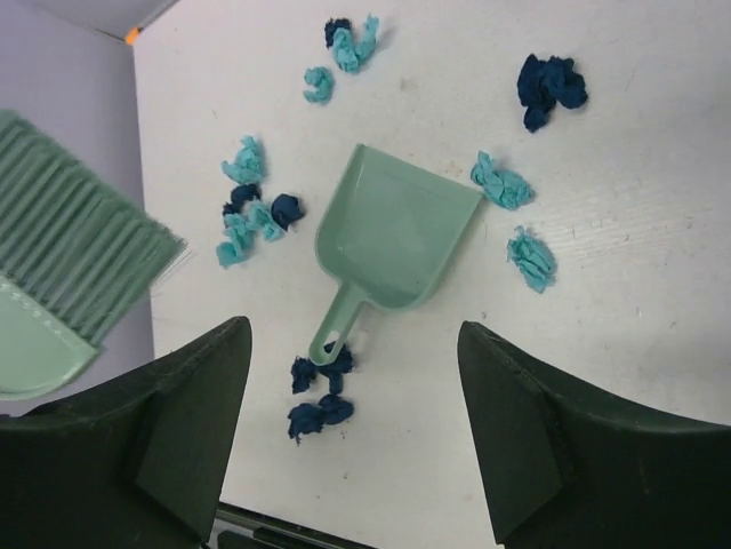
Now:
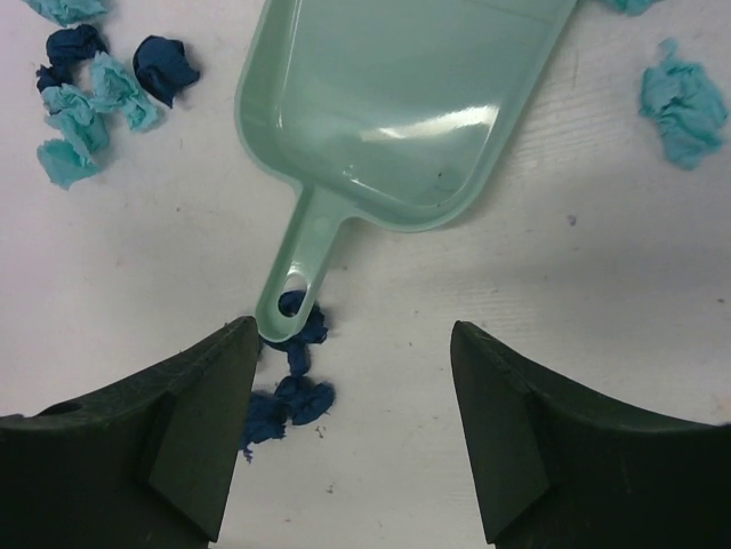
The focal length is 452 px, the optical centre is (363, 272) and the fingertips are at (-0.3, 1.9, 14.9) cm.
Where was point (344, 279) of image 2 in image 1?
[365, 338]
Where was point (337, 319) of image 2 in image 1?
[359, 361]
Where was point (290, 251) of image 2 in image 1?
[333, 316]
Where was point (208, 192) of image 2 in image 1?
[298, 279]
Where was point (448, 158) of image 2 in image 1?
[418, 273]
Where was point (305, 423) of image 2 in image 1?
[334, 424]
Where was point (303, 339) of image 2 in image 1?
[337, 369]
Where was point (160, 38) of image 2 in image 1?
[287, 195]
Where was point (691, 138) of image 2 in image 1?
[539, 277]
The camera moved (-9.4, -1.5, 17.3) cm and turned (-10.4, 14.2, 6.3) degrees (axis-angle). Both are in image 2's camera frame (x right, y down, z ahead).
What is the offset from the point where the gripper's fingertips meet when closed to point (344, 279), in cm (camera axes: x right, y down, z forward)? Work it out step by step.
In image 1: (365, 338)
Lens distortion: small
Corrected for the turn = (365, 338) rotated by (10.4, -14.2, -6.3) degrees = (254, 262)
Parallax in x = 254 − 344 = -90 px
Pixels from centre = 254 − 363 = -109 px
Depth = (focal length × move right − pixels from centre × move ahead) / parallax = (452 × (-9.4) − (-109) × 17.3) / (-90) = (-4248.8 − (-1885.7)) / (-90) = -2363.1 / (-90) = 26.3 cm
Right of the camera = (x − centre x) × depth / focal length = (344 − 363) × 26.3 / 452 = -1.1 cm
Down from the camera = (y − centre y) × depth / focal length = (279 − 272) × 26.3 / 452 = 0.4 cm
From the fingertips = (right, down, depth) − fingertips = (-1.1, 0.4, 26.3) − (-0.3, 1.9, 14.9) = (-0.8, -1.5, 11.4) cm
Would the fingertips close on that exact spot? no
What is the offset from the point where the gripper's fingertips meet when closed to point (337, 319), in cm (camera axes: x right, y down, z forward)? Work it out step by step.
In image 1: (359, 361)
Lens distortion: small
Corrected for the turn = (359, 361) rotated by (10.4, -14.2, -6.3) degrees = (251, 285)
Parallax in x = 251 − 337 = -86 px
Pixels from centre = 251 − 363 = -112 px
Depth = (focal length × move right − pixels from centre × move ahead) / parallax = (452 × (-9.4) − (-112) × 17.3) / (-86) = (-4248.8 − (-1937.6)) / (-86) = -2311.2 / (-86) = 26.9 cm
Right of the camera = (x − centre x) × depth / focal length = (337 − 363) × 26.9 / 452 = -1.5 cm
Down from the camera = (y − centre y) × depth / focal length = (319 − 272) × 26.9 / 452 = 2.8 cm
From the fingertips = (right, down, depth) − fingertips = (-1.5, 2.8, 26.9) − (-0.3, 1.9, 14.9) = (-1.2, 0.9, 12.0) cm
Would the fingertips close on that exact spot? no
